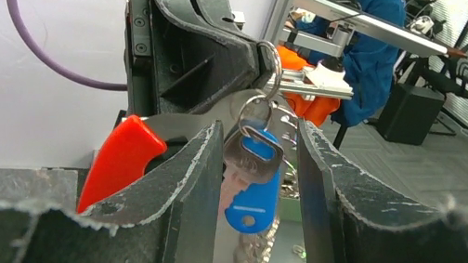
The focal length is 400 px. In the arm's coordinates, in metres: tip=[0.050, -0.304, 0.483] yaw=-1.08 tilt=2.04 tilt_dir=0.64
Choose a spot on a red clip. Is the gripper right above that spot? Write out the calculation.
Red clip: at (134, 146)
Where the gripper would land: (243, 181)
Error right in the image ≈ -0.041 m
Error up in the image ≈ -0.012 m, ignoring height (the point only appears above the landing spot because of the viewpoint)
Image right, in the arm's axes = (cos(yaw), sin(yaw)) = (cos(-1.08), sin(-1.08)) = (0.471, -0.882)
Image up, in the arm's axes = (-sin(yaw), cos(yaw)) = (0.882, 0.471)
Move = error right × image right + error up × image up = -0.041 × (0.471, -0.882) + (-0.012) × (0.882, 0.471) = (-0.030, 0.031) m
New position = tip + move = (0.050, -0.304) + (-0.030, 0.031) = (0.020, -0.273) m
Distance to move = √((-0.030)² + 0.031²) = 0.043 m
Lined up (within 0.02 m)? 0.043 ≥ 0.02, so no
